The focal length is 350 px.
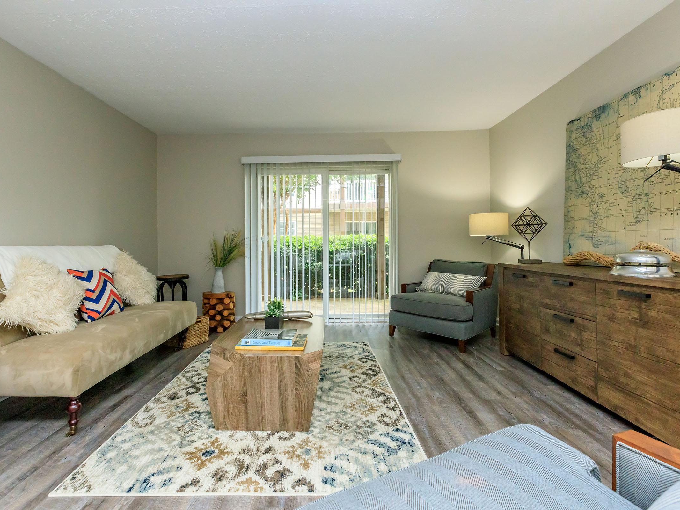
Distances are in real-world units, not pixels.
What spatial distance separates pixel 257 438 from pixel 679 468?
5.64 feet

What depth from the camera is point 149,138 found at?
4620mm

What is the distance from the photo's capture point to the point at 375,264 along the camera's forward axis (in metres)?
4.76

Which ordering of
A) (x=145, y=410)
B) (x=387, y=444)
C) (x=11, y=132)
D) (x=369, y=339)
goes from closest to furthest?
(x=387, y=444)
(x=145, y=410)
(x=11, y=132)
(x=369, y=339)

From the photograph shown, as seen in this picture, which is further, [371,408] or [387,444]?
[371,408]

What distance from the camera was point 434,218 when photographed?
15.6 ft

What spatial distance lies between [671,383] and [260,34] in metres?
3.17

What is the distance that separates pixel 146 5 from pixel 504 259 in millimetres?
4180

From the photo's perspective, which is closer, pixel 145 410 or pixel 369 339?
pixel 145 410

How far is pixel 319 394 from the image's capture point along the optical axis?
2.42m

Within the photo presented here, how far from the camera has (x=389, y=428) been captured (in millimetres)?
1955

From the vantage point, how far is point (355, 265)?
4.76 metres

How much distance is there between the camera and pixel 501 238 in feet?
14.4

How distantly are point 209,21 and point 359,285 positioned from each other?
10.8 feet

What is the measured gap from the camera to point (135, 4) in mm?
2193

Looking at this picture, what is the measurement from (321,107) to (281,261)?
2020 mm

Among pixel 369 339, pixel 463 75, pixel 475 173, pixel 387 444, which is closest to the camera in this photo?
pixel 387 444

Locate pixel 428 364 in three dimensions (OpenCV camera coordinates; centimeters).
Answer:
(76, 94, 301)

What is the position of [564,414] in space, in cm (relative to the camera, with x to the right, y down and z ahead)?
(133, 95, 209)

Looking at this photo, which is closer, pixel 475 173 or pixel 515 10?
pixel 515 10

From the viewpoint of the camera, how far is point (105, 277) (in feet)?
9.56

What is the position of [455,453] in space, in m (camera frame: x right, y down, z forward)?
(0.31, 0.53, 0.95)

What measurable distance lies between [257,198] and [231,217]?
454 mm
